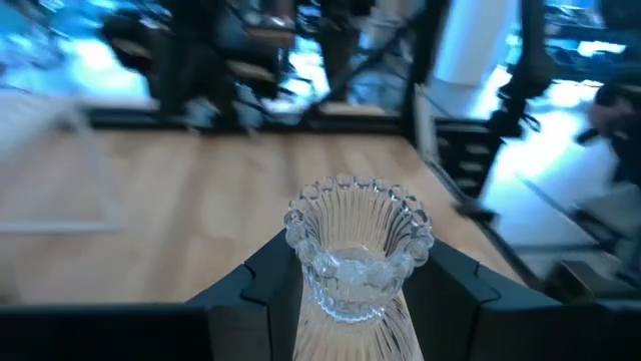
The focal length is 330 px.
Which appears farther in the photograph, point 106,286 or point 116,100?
point 116,100

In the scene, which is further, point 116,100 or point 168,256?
point 116,100

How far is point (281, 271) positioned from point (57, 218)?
474 millimetres

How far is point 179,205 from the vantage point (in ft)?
1.502

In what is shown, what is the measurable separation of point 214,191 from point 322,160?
0.206m

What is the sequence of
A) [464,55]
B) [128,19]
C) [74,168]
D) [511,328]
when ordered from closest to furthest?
[511,328] → [128,19] → [74,168] → [464,55]

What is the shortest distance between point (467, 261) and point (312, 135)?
643 mm

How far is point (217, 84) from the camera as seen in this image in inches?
13.39

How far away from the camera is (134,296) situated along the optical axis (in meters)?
0.325

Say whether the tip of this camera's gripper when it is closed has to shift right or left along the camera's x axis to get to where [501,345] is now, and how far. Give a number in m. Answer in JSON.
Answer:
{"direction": "right", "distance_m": 0.019}

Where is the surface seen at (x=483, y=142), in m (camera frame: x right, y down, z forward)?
(0.366, -0.095, 0.737)

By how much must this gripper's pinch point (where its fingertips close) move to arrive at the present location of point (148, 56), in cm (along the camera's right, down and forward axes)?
(-18.0, -14.4, 20.5)

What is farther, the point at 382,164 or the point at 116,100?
the point at 116,100

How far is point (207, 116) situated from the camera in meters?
0.656

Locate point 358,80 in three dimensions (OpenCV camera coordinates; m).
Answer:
(0.075, -0.219, 0.686)

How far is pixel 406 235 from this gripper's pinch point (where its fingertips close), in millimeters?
22

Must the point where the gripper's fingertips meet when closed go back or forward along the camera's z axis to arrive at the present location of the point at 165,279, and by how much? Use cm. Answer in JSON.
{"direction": "forward", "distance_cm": 23.6}

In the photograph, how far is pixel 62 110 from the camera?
0.294m

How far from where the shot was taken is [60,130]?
631 mm

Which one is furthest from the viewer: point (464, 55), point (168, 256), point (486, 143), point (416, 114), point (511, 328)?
point (464, 55)

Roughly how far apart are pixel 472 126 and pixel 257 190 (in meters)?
0.520

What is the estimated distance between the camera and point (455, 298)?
0.066 m

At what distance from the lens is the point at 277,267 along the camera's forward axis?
0.074 metres

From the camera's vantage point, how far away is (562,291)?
1.073ft

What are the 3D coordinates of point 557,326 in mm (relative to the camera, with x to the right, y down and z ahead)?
(30, 18, 41)

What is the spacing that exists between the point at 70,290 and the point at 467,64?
431.7cm

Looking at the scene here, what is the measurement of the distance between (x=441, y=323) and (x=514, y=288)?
1.8 cm
